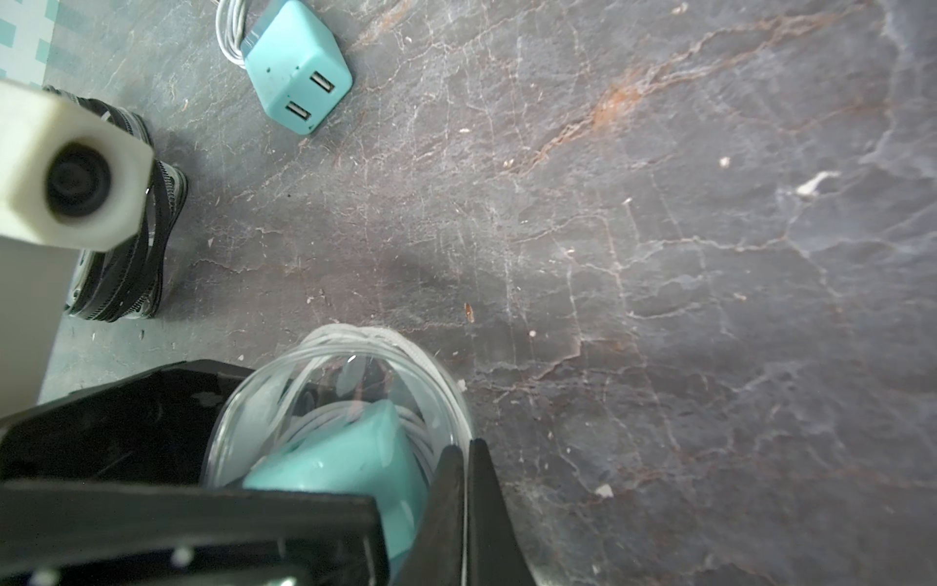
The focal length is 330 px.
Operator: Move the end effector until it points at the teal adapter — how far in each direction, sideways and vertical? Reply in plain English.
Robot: The lateral and vertical move bringing the gripper in line with the teal adapter is 7.5 cm to the left and 10.5 cm up.
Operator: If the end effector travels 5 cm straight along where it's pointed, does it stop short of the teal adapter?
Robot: yes
